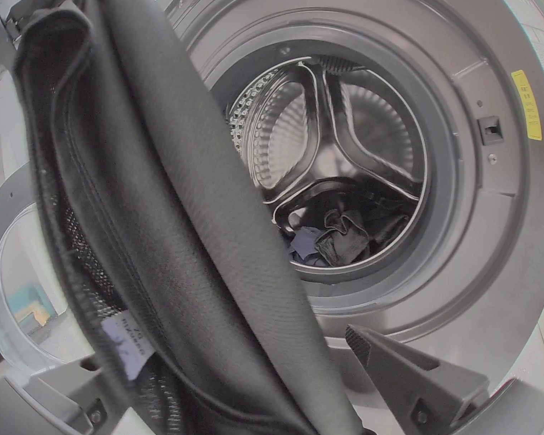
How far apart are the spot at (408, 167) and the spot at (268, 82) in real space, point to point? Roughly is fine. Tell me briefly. Roughly 38 centimetres in a straight line.
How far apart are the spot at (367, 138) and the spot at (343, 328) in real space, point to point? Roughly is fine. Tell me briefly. Roughly 37 centimetres in a straight line.
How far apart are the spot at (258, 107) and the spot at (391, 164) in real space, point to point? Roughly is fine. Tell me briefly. Roughly 35 centimetres in a straight line.
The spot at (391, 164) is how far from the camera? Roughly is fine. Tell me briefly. 36 centimetres or so.
